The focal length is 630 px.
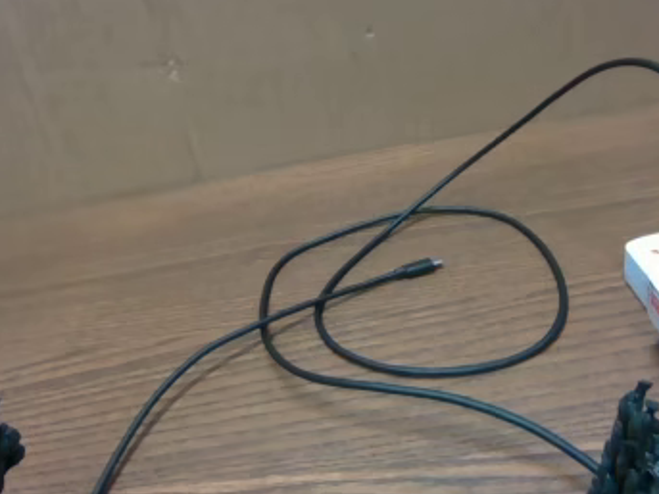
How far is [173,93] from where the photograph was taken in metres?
0.597

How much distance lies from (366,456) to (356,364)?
6.6cm

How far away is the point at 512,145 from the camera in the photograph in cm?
56.6

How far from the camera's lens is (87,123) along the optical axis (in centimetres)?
61.6

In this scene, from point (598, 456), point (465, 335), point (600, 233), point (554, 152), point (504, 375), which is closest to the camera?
point (598, 456)

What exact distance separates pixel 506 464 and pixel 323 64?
0.404 meters

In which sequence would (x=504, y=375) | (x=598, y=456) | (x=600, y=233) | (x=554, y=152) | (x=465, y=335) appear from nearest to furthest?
(x=598, y=456) → (x=504, y=375) → (x=465, y=335) → (x=600, y=233) → (x=554, y=152)

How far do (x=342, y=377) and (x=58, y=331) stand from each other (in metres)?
0.227

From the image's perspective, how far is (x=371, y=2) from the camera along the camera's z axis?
0.550 meters

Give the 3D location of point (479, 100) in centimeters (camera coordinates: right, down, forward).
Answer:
(14.2, -14.0, 59.2)

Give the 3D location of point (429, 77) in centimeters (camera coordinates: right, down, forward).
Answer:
(9.3, -16.0, 58.3)

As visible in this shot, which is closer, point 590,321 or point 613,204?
point 590,321

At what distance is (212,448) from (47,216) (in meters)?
0.415

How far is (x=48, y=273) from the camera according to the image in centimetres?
53.2

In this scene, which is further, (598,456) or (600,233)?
(600,233)

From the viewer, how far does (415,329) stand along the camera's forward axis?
0.379 meters

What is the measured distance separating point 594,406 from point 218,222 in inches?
13.65

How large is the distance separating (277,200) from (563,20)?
303 mm

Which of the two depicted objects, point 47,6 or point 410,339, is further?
point 47,6

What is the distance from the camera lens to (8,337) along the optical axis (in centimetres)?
46.1

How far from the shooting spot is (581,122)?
1.893 feet

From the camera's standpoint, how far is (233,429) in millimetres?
339

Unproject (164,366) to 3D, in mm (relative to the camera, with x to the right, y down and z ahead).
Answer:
(-105, 75, 397)
